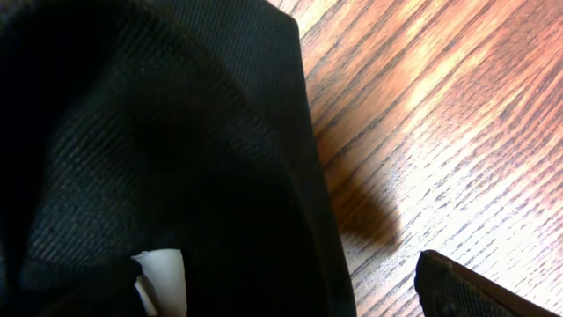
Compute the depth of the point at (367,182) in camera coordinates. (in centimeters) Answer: Looks like 10.1 cm.
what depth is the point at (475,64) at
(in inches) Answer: Roughly 3.6 in from the viewpoint.
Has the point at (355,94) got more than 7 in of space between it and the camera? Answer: Nope
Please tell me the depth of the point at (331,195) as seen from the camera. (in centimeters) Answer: About 10.3 cm.
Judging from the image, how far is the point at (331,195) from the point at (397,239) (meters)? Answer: Approximately 0.030 m.
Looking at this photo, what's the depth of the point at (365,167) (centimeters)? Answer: 10.0 cm from the camera.
